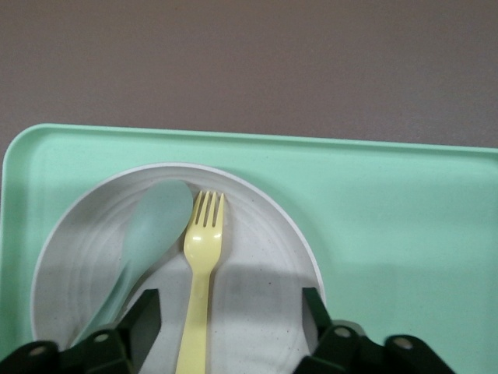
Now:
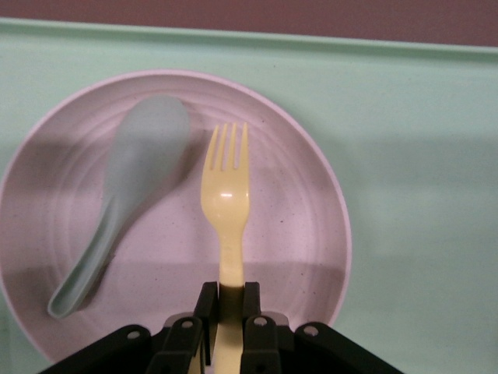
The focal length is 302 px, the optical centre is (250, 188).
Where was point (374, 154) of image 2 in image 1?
[352, 227]
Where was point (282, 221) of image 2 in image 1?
[271, 284]
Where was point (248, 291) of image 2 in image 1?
on the gripper
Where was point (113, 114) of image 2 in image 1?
[134, 192]
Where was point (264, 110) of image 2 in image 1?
[253, 192]
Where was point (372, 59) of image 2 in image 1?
[346, 148]
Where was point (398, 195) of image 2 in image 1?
[374, 263]
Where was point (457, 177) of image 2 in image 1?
[428, 248]
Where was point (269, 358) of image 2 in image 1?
on the gripper
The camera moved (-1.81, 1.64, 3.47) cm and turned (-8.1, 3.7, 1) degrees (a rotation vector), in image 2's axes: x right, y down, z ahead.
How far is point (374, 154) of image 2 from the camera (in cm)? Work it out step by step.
Match in image 1: (352, 227)
Lens distortion: small
Corrected for the turn = (352, 227) rotated by (8.1, -3.7, -1) degrees = (330, 182)
Shift in x = 330 − 374 = -44 px
Pixels from centre = 330 − 250 = 80 px
Depth = (focal length × move right − pixels from centre × move ahead) / shift = (302 × (-1.81) − 80 × 3.47) / (-44) = (-546.62 − 277.6) / (-44) = -824.22 / (-44) = 18.7 cm
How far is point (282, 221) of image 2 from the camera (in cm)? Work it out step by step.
Match in image 1: (271, 284)
Lens distortion: small
Corrected for the turn = (271, 284) rotated by (8.1, -3.7, -1) degrees = (252, 238)
Shift in x = 252 − 282 = -30 px
Pixels from centre = 252 − 250 = 2 px
Depth = (focal length × move right − pixels from centre × move ahead) / shift = (302 × (-1.81) − 2 × 3.47) / (-30) = (-546.62 − 6.94) / (-30) = -553.56 / (-30) = 18.5 cm
